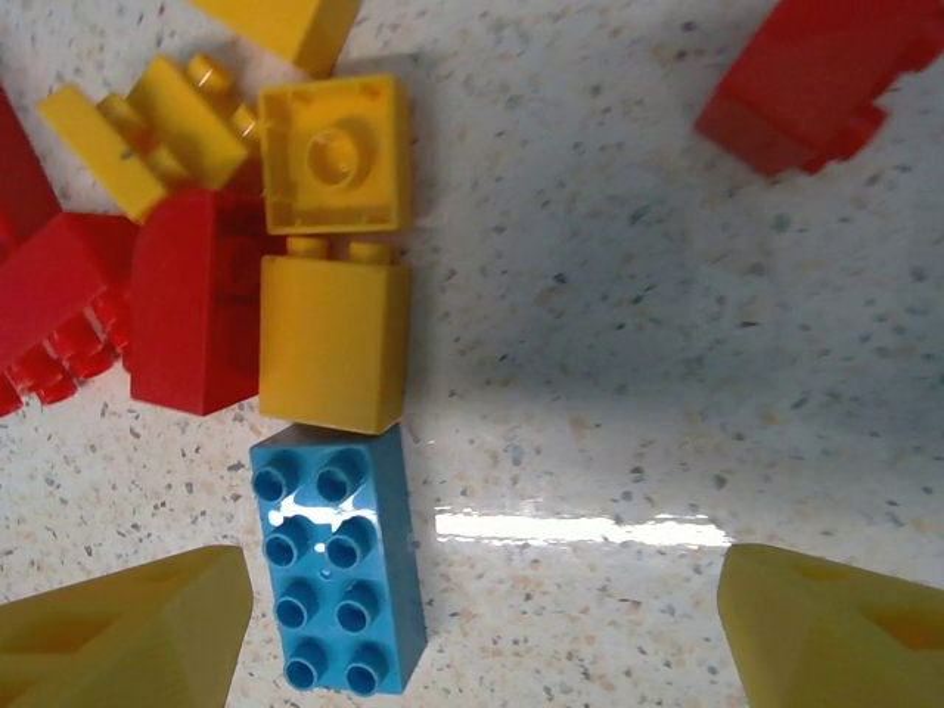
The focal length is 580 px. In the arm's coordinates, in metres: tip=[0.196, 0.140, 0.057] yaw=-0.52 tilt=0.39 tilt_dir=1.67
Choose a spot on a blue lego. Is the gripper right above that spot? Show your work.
Blue lego: pixel (329, 487)
Where the gripper would land: (529, 472)
Error right in the picture ≈ -0.043 m
Error up in the picture ≈ 0.000 m
Picture right, in the arm's axes = (cos(yaw), sin(yaw)) = (cos(-0.52), sin(-0.52)) = (0.868, -0.497)
Picture up, in the arm's axes = (-sin(yaw), cos(yaw)) = (0.497, 0.868)
Move = error right · picture right + error up · picture up = -0.043 · (0.868, -0.497) + 0.000 · (0.497, 0.868) = (-0.037, 0.021) m
New position = tip + move = (0.196, 0.140) + (-0.037, 0.021) = (0.159, 0.161) m
Length of the move = √((-0.037)² + 0.021²) = 0.043 m
Lined up (within 0.02 m)? 0.043 ≥ 0.02, so no
